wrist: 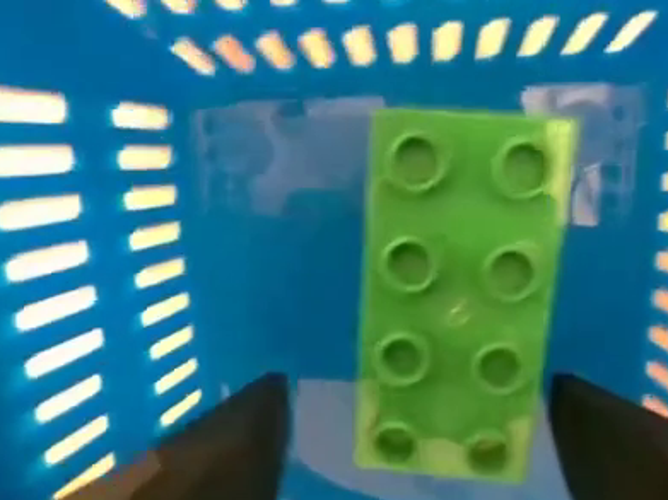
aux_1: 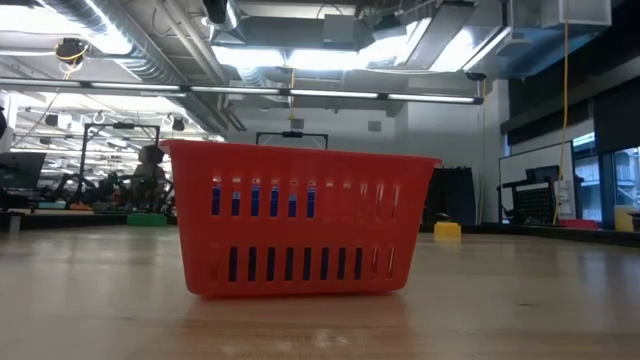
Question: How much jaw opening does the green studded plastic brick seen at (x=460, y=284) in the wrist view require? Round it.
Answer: Approx. 3 centimeters.

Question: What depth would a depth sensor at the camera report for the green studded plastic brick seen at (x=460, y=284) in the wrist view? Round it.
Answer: Approx. 9 centimeters.

